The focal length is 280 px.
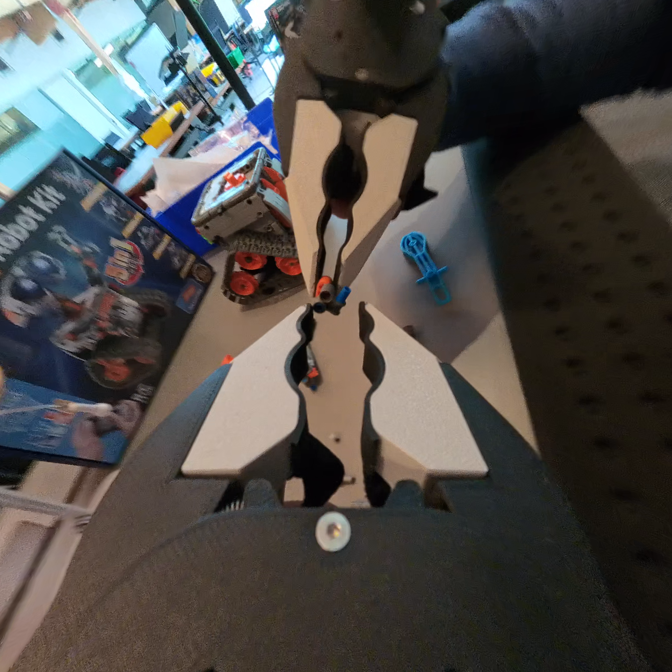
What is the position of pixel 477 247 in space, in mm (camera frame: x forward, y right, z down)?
(255, 128, -80)

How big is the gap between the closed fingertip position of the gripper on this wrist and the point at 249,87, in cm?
535.2

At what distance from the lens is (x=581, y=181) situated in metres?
0.21

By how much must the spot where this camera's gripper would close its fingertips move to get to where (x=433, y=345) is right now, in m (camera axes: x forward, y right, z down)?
(0.076, 0.079, 0.023)

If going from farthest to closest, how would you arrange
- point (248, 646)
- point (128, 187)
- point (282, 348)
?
point (128, 187), point (282, 348), point (248, 646)

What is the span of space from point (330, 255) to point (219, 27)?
18.663 feet

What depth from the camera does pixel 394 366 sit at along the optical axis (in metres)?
0.09

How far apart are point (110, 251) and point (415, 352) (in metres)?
0.43

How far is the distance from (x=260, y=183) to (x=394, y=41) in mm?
198

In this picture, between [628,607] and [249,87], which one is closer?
[628,607]

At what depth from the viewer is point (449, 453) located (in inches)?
2.61

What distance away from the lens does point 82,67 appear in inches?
185.27

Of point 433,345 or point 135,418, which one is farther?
point 135,418

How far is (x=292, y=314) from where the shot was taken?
0.399ft

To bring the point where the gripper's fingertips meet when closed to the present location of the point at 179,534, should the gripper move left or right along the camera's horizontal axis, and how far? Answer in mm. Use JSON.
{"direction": "left", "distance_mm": 27}

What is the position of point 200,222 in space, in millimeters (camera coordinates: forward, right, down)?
(318, -153, -128)

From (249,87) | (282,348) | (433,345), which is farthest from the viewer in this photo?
(249,87)

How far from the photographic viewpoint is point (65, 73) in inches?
181.82

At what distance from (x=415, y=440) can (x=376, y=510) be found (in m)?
0.02

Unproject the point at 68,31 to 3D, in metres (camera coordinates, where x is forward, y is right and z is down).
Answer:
(4.524, -4.288, -4.883)

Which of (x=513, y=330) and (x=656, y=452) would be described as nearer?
(x=656, y=452)

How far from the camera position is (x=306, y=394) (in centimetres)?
26.4

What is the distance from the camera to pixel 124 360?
35.9cm

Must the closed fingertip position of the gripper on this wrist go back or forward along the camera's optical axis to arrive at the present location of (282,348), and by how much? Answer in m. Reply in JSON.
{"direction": "back", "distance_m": 0.051}

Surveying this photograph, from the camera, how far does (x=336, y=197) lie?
0.19 meters

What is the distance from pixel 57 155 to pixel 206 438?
18.01 inches

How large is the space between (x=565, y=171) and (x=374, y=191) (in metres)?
0.19
